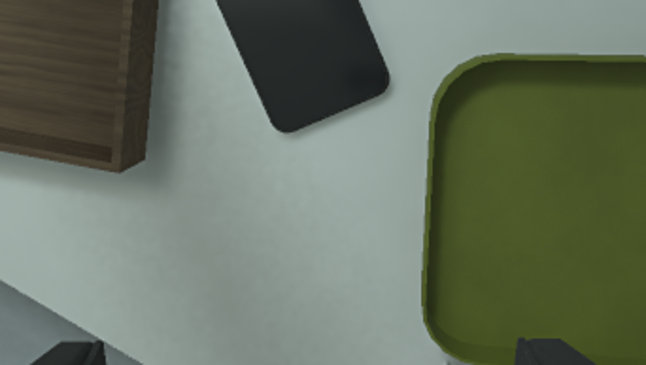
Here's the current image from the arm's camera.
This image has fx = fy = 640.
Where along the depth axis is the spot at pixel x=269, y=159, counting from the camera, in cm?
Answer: 39.9 cm.
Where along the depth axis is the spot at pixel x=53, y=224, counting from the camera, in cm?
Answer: 43.0 cm.
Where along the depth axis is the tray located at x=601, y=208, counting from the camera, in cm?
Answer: 37.7 cm.
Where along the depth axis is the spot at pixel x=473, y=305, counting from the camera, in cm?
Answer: 40.2 cm.
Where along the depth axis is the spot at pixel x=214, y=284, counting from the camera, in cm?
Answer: 42.6 cm.
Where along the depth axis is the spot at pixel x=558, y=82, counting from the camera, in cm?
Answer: 36.3 cm.
